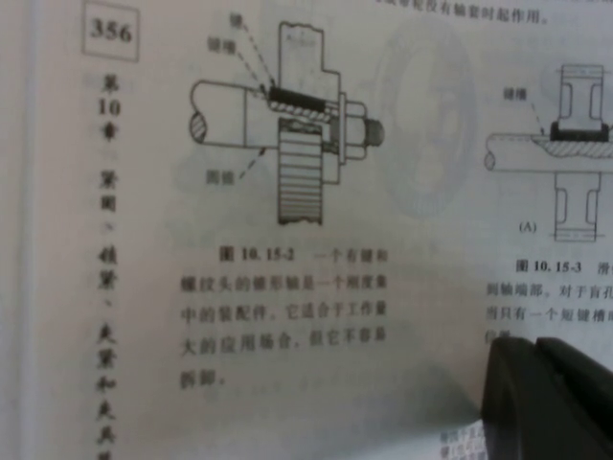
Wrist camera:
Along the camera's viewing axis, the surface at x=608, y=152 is 132 mm out.
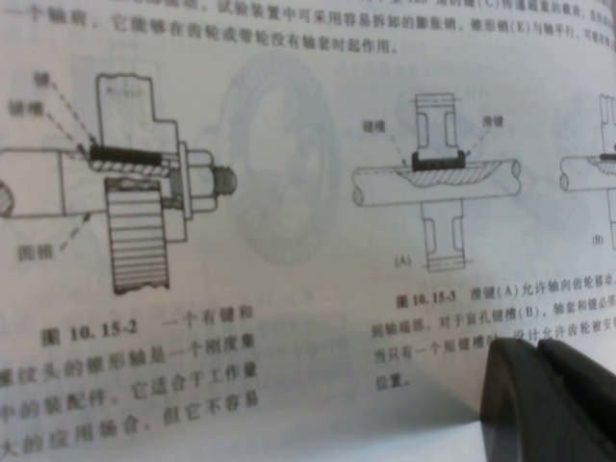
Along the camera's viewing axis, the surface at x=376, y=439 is 112 mm out.
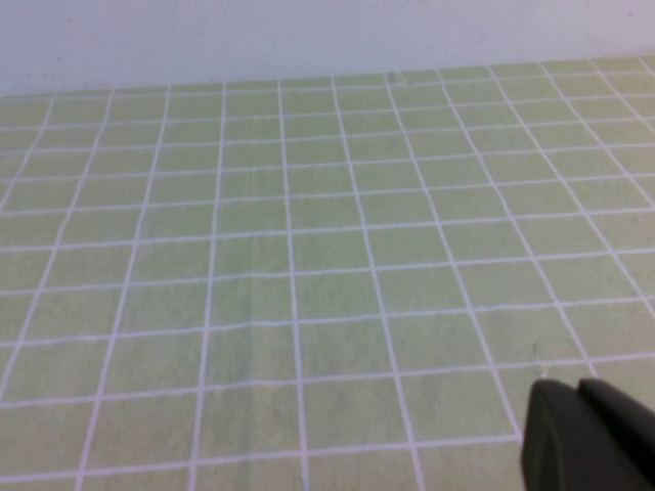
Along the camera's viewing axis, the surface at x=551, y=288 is 348 mm out.
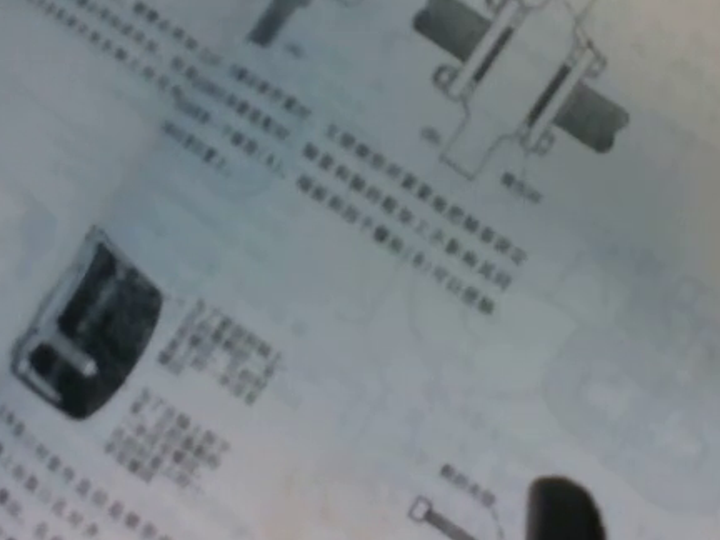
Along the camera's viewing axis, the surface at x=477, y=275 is 171 mm out.
